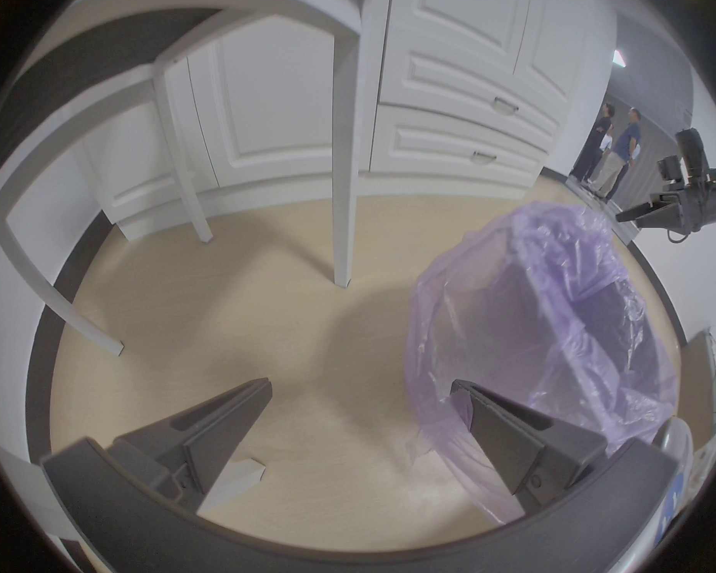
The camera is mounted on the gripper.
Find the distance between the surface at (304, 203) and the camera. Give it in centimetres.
53
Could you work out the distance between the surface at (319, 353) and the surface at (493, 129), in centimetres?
77
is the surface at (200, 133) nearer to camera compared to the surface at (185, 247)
Yes
